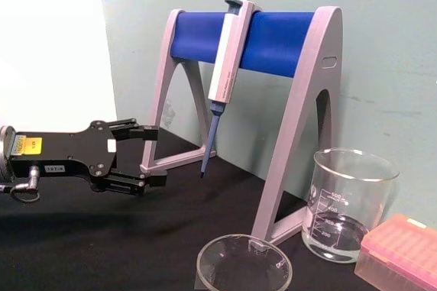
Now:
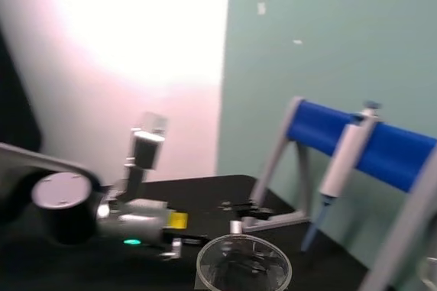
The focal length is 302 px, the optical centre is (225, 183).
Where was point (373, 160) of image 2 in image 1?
[256, 53]
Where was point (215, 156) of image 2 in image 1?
[112, 114]
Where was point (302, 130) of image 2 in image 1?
[184, 44]
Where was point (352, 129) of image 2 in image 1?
[230, 19]
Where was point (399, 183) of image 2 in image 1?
[285, 71]
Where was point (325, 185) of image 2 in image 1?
[211, 92]
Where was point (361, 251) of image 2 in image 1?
[267, 172]
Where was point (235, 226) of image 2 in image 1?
[109, 146]
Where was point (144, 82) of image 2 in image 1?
out of view
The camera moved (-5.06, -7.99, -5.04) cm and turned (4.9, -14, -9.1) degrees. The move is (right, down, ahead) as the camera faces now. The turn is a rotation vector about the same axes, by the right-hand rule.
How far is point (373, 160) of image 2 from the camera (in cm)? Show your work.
Match in image 1: (256, 53)
Lens distortion: small
With the camera's turn undone = (256, 53) rotated by (-4.9, 14, 9.1) degrees = (351, 88)
Parallax in y = 88 − 160 = -72 px
Pixels from centre = 88 − 183 = -95 px
Depth = (focal length × move down − pixels from centre × move ahead) ÷ parallax = (302 × (-7.99) − (-95) × (-5.04)) ÷ (-72) = (-2412.98 − 478.8) ÷ (-72) = -2891.78 ÷ (-72) = 40.2 cm
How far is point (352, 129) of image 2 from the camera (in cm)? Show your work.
Match in image 1: (230, 19)
Lens distortion: small
With the camera's turn undone = (230, 19) rotated by (-4.9, 14, 9.1) degrees = (328, 53)
Parallax in y = 53 − 129 = -76 px
Pixels from centre = 53 − 183 = -130 px
Depth = (focal length × move down − pixels from centre × move ahead) ÷ parallax = (302 × (-7.99) − (-130) × (-5.04)) ÷ (-76) = (-2412.98 − 655.2) ÷ (-76) = -3068.18 ÷ (-76) = 40.4 cm
